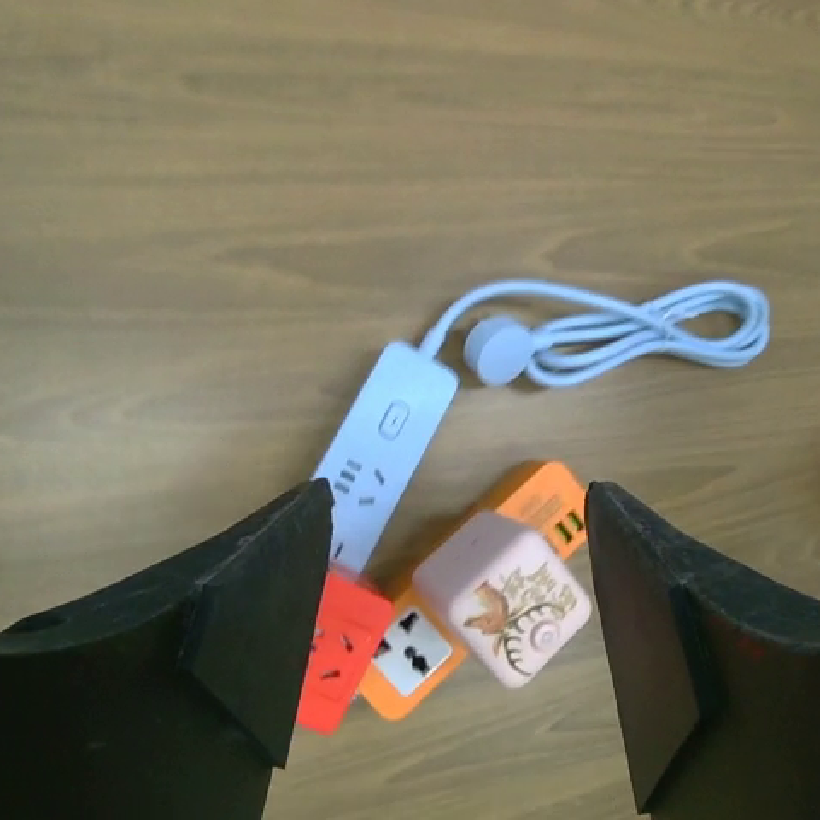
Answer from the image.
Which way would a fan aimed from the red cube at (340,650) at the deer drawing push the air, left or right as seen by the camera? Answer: right
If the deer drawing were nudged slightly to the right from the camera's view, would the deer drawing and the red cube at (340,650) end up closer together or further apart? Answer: further apart
